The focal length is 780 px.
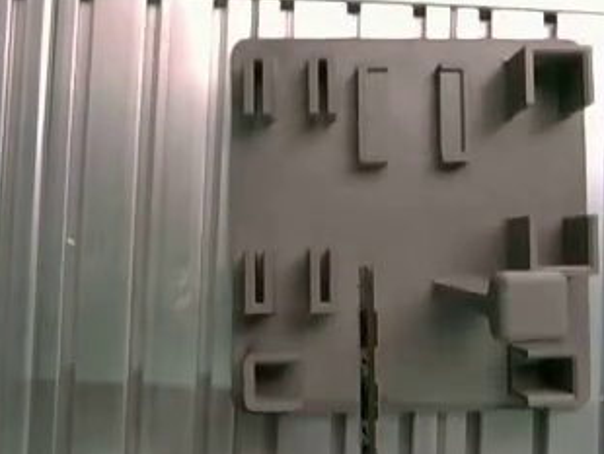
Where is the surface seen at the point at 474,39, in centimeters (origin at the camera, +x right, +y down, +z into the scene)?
(10.2, -11.0, 45.3)

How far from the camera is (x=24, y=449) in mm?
448

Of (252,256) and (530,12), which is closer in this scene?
(252,256)

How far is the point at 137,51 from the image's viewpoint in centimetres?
45.7

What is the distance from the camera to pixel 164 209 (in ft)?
1.486

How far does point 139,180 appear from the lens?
45.3 cm

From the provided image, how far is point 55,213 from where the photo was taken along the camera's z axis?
0.453 meters

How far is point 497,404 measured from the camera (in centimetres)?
44.6

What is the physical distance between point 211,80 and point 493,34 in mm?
170

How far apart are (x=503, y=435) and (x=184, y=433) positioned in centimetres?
18.7

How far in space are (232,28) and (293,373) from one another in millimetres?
204

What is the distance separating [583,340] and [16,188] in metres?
0.342

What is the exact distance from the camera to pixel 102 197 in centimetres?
45.3

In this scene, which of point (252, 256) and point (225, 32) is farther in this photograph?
point (225, 32)

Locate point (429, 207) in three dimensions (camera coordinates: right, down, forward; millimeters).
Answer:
(74, -11, 448)

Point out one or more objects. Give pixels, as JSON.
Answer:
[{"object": "ram", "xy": [365, 390]}]

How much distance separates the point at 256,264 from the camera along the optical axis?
1.417 feet
